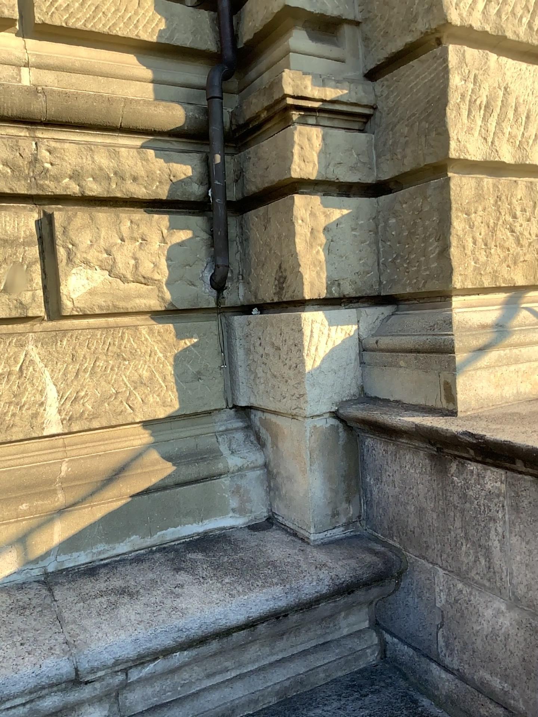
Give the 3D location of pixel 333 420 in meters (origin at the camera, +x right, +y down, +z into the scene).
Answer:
(0.29, 0.30, 2.59)

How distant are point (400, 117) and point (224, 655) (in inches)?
91.5

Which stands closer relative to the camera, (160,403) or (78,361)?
(78,361)

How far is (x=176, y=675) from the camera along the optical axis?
2.28 meters

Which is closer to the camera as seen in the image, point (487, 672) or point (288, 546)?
point (487, 672)

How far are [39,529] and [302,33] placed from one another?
94.8 inches

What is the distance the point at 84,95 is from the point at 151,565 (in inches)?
79.2

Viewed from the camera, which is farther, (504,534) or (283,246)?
(283,246)

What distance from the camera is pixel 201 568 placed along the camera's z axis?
240cm

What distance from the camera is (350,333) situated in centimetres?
262

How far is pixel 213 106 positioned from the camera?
9.48ft

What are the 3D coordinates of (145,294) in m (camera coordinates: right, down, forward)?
(-0.56, -0.26, 2.72)

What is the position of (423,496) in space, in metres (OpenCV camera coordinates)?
(0.62, 0.58, 2.38)

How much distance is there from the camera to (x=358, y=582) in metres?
2.43

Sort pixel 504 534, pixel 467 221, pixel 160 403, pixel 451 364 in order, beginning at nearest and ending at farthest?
pixel 504 534
pixel 451 364
pixel 467 221
pixel 160 403

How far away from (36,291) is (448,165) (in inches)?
69.1

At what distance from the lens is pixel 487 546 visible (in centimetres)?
210

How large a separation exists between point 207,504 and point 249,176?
1.57m

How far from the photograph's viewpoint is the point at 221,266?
2.90 m

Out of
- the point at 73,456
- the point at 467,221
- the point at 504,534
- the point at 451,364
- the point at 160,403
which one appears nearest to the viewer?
the point at 504,534

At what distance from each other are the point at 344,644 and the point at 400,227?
184 centimetres

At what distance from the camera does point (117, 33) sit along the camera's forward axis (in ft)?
8.95

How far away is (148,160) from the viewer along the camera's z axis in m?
2.71
